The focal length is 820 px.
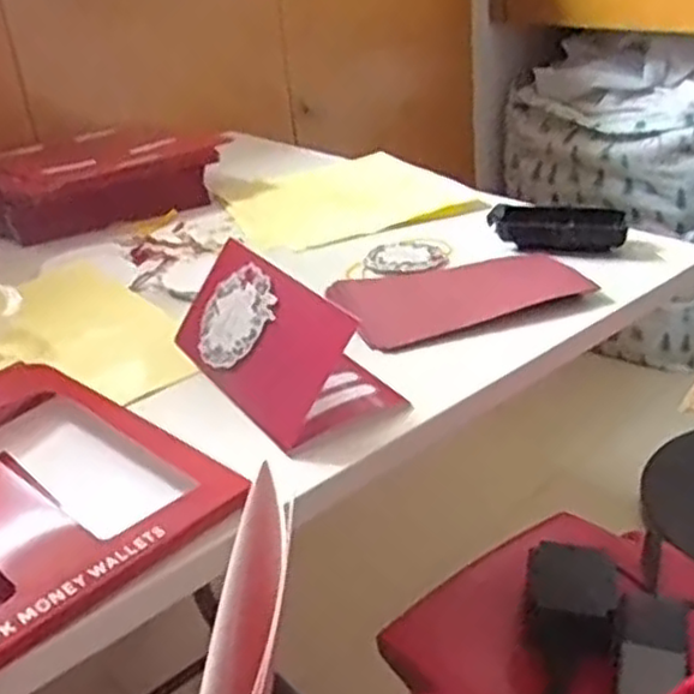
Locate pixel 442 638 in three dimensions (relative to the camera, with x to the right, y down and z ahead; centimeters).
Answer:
(7.9, 24.0, 66.5)

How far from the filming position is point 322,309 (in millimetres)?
497

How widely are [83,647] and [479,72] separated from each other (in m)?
1.45

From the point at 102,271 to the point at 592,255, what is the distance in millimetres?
415

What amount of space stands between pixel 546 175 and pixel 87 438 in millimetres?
1278

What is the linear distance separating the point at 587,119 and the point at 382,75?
390 millimetres

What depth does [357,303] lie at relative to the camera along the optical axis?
2.016 feet

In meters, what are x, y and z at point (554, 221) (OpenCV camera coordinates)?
(0.186, -0.112, 0.720)

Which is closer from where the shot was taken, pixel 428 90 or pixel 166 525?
pixel 166 525

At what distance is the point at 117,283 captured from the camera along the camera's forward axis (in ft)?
2.23

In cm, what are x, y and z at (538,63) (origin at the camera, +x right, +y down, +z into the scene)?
(37.0, -54.6, 155.6)

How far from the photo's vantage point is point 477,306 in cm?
61.4

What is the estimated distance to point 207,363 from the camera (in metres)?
0.55

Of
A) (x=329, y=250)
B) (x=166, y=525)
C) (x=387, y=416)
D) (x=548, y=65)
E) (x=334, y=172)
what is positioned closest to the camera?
(x=166, y=525)

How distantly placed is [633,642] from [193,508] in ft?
1.29

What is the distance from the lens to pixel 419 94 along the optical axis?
5.170ft

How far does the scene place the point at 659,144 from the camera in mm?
1395

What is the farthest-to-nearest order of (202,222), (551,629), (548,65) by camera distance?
(548,65) > (202,222) > (551,629)

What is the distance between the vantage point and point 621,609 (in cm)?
65.1

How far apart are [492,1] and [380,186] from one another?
0.85 metres

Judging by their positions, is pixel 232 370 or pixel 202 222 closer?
pixel 232 370

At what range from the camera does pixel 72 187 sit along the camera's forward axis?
2.672 feet
